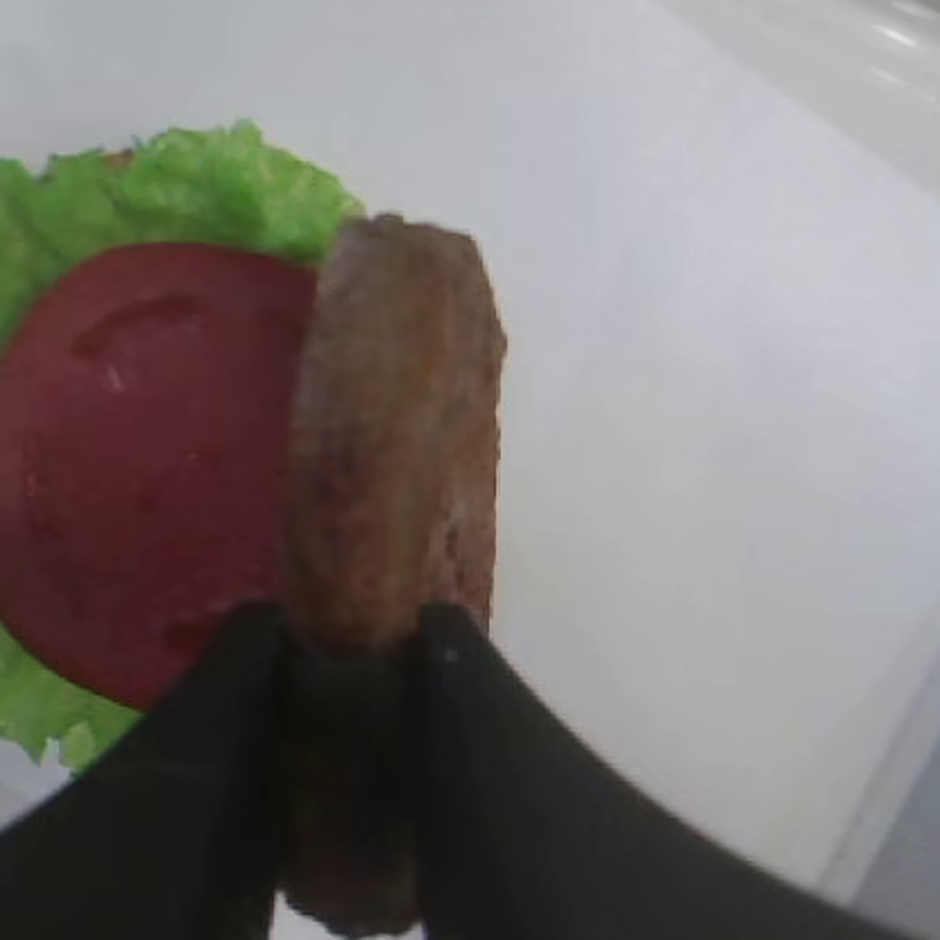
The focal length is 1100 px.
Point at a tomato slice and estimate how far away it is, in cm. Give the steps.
Pixel: (125, 451)
Edge pixels: (97, 689), (154, 242)
Size in pixels = √((154 - 97)² + (689 - 242)²) = 451 px
Actual size ≈ 7.9 cm
Depth = focal length · actual size / size in pixels = 1100 · 7.9 / 451 = 19.3 cm
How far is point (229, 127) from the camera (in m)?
0.211
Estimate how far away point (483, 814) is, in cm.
7.5
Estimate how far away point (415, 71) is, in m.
0.210
